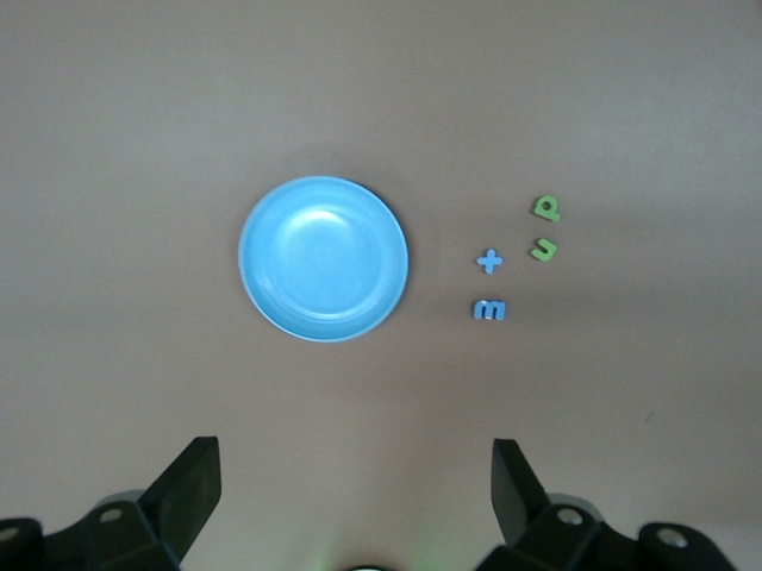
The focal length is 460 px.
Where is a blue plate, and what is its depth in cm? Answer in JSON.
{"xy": [322, 249], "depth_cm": 56.2}
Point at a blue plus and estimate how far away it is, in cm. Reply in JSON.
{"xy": [491, 261], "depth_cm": 56.2}
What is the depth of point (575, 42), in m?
0.508
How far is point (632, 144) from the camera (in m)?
0.533
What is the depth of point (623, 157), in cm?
53.7
